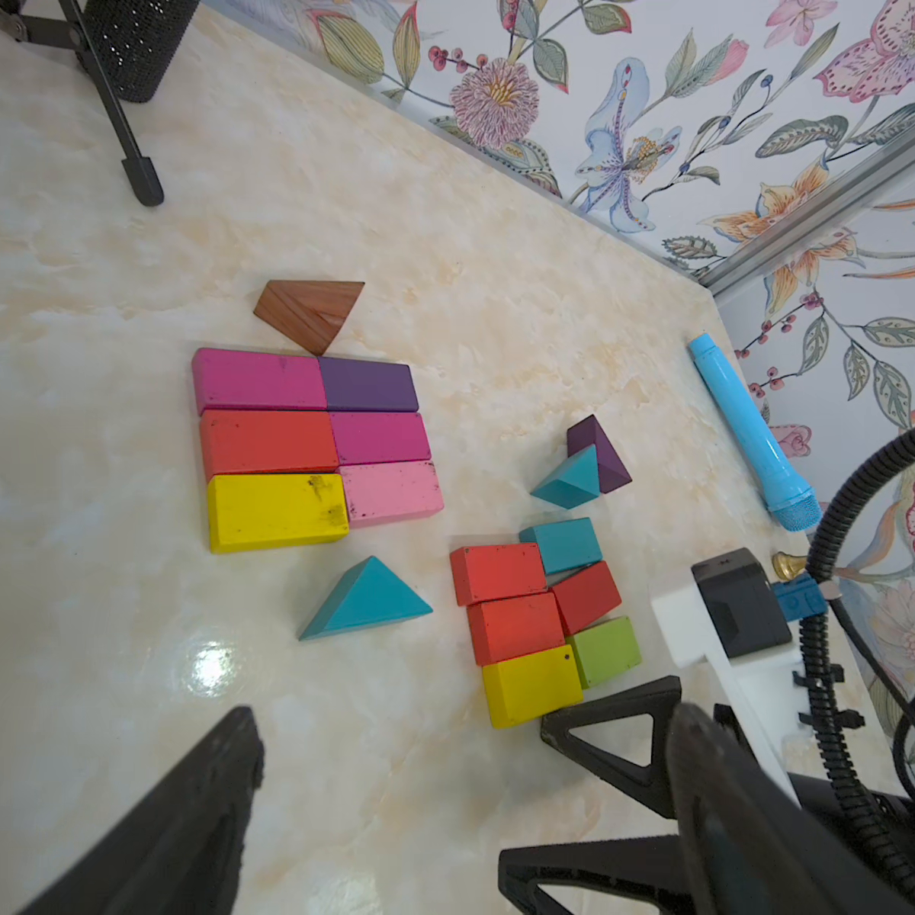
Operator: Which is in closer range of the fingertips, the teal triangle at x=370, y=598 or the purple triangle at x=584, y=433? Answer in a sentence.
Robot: The fingertips lie closer to one of the teal triangle at x=370, y=598 and the purple triangle at x=584, y=433: the teal triangle.
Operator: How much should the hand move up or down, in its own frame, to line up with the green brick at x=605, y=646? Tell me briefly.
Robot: You'd move 0.171 metres down.
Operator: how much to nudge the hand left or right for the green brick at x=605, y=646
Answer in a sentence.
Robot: For the fingers to line up with the green brick at x=605, y=646, the hand should shift 0.089 metres right.
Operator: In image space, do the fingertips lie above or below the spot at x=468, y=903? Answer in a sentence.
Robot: The fingertips appear above the spot at x=468, y=903 in the photo.
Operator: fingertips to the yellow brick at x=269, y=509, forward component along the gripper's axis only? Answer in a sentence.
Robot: The fingertips would draw level with the yellow brick at x=269, y=509 after a forward move of 0.134 metres.
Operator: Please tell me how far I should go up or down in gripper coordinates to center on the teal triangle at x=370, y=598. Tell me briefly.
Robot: You'd move 0.074 metres down.
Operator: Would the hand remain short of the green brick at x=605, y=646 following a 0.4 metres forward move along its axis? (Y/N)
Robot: N
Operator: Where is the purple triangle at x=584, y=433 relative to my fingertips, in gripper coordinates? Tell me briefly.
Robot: Shift 0.090 metres right, 0.084 metres down and 0.297 metres forward.
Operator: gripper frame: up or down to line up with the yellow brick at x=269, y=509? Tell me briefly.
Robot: It's down in the gripper's frame.
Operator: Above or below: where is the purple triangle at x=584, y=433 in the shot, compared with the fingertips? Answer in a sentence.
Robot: The purple triangle at x=584, y=433 appears above the fingertips in the shot.
